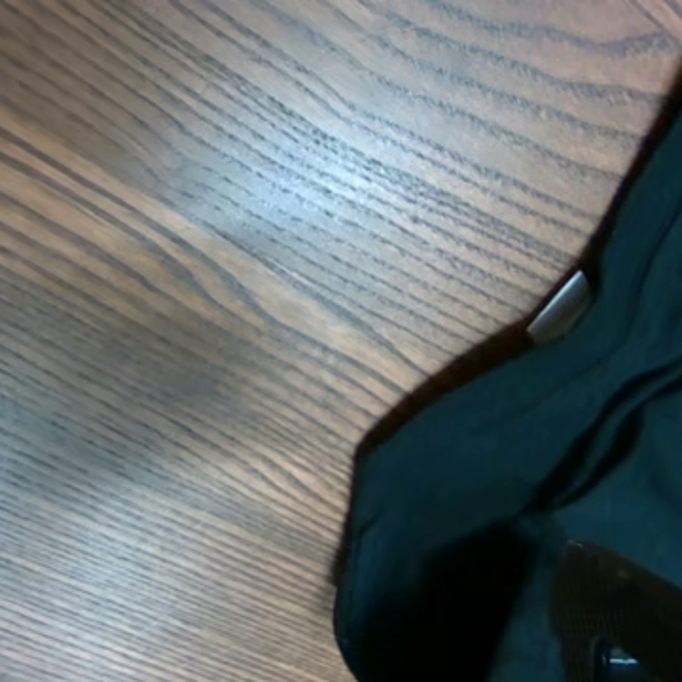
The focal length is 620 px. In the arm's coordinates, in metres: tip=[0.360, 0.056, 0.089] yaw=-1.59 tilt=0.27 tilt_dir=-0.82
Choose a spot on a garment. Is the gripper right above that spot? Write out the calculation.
Garment: at (660, 442)
Going straight down, the gripper lands at: (200, 368)
Gap right in the picture ≈ 0.168 m
Gap up in the picture ≈ -0.036 m
Picture right, in the arm's axes = (cos(yaw), sin(yaw)) = (cos(-1.59), sin(-1.59)) = (-0.019, -1.000)
Picture up, in the arm's axes = (-sin(yaw), cos(yaw)) = (1.000, -0.019)
Move = gap right × picture right + gap up × picture up = 0.168 × (-0.019, -1.000) + (-0.036) × (1.000, -0.019) = (-0.039, -0.167) m
New position = tip + move = (0.360, 0.056) + (-0.039, -0.167) = (0.321, -0.111) m
Length of the move = √((-0.039)² + (-0.167)²) = 0.171 m
Lined up (within 0.02 m)? 0.171 ≥ 0.02, so no
